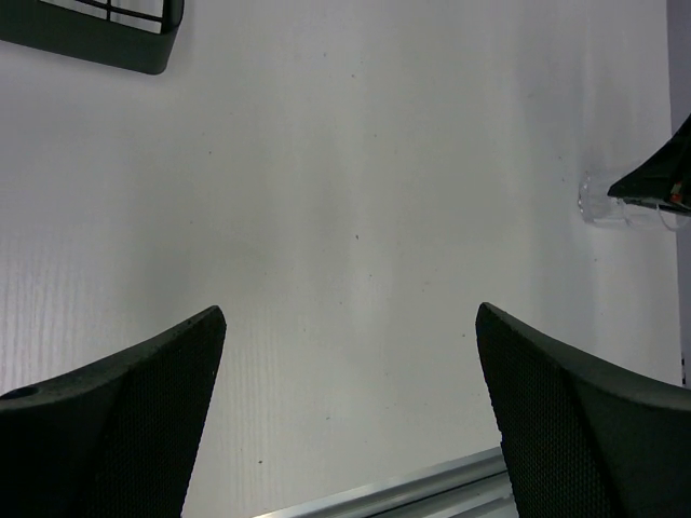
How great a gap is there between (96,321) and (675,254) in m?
0.739

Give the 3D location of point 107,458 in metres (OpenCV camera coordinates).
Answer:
(-0.046, 0.037, 0.079)

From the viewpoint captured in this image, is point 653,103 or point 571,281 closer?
point 571,281

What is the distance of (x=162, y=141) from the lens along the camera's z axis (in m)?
0.282

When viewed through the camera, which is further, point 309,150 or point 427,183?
point 427,183

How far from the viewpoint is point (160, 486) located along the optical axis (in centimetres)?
10.0

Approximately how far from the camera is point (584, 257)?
510mm

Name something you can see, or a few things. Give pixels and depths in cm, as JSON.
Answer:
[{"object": "cup", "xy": [600, 203], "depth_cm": 50.6}]

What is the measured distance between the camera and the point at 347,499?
34.0 cm

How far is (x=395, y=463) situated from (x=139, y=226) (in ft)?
0.918

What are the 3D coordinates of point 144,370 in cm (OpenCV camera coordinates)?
(-4.6, 2.4, 9.3)

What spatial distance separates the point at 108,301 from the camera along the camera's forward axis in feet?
0.863

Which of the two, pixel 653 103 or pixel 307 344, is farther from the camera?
pixel 653 103

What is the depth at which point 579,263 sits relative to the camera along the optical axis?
0.503 meters

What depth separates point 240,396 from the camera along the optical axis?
0.987 feet

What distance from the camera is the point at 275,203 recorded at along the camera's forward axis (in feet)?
1.051

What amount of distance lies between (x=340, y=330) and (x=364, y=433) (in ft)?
0.292

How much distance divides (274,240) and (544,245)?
315mm
